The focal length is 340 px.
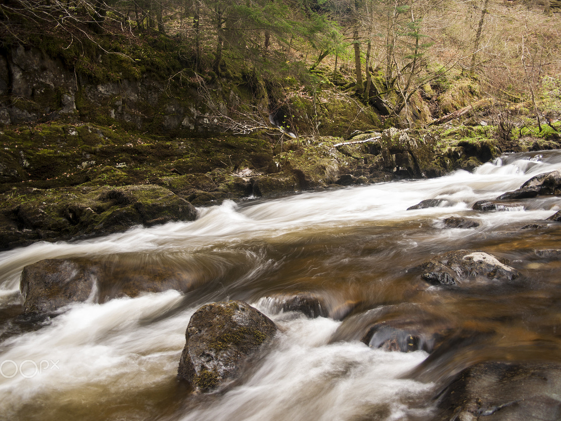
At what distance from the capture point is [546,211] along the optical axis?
19.4ft

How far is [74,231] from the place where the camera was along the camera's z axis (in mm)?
7272

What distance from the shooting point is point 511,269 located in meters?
3.58

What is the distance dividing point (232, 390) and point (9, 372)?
2.10m

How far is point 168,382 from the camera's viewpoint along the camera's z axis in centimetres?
273

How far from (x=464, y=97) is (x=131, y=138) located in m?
19.9

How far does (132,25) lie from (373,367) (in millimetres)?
13186

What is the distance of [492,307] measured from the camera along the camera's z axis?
9.90 ft

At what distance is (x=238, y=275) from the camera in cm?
509

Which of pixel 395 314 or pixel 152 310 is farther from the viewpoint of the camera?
pixel 152 310

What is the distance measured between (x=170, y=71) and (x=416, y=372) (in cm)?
1176

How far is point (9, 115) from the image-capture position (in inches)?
338

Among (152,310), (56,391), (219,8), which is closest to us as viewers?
(56,391)

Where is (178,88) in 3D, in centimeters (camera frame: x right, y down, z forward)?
(-344, -412, 1152)

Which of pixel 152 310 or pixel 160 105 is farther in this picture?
pixel 160 105

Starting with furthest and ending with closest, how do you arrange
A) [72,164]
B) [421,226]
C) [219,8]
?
[219,8] > [72,164] > [421,226]

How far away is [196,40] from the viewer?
11565 millimetres

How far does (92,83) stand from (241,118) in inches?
188

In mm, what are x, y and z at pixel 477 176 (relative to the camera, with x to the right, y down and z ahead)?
(6488, -1133, 11267)

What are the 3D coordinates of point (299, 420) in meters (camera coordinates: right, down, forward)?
(0.13, 1.42, 2.31)

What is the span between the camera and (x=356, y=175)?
1186 centimetres

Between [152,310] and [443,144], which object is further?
[443,144]

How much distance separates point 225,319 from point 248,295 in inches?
58.4
